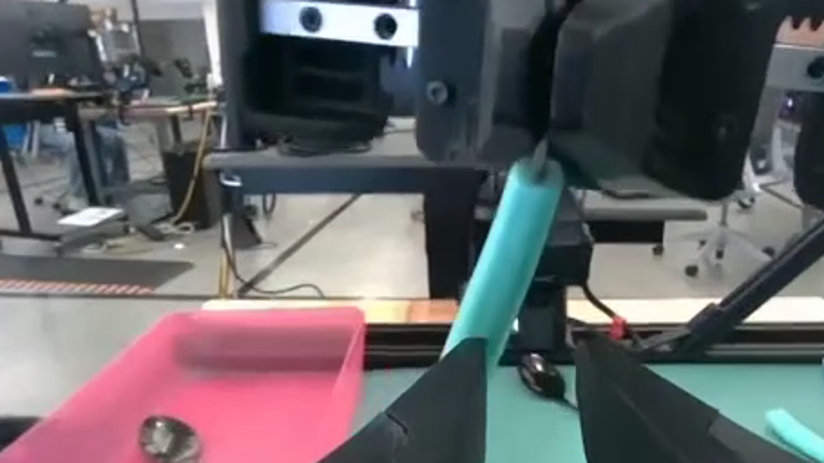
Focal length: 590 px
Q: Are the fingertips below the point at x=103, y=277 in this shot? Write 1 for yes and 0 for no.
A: 1
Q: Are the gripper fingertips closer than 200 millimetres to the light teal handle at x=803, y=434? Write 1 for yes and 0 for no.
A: 0
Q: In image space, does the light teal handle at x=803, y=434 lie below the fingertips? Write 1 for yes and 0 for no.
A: 1
